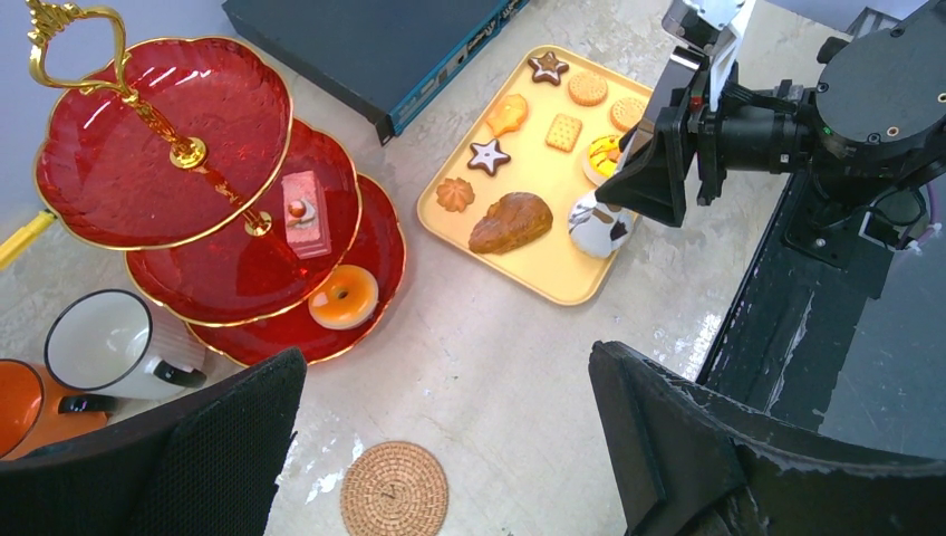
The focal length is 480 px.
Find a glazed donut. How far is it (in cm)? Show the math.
Location: (343, 302)
Edge pixels: (321, 325), (371, 274)
Size in pixels = √((371 − 321)² + (325 − 274)²) = 71 px
True size ≈ 7.0 cm
Depth = focal length × true size / size in pixels = 480 × 7.0 / 71 = 47.3 cm
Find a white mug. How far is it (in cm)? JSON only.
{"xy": [123, 351], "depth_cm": 41.8}
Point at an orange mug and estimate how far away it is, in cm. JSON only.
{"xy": [50, 413], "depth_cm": 39.9}
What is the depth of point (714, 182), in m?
0.341
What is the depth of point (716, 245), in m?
0.535
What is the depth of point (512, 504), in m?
0.444
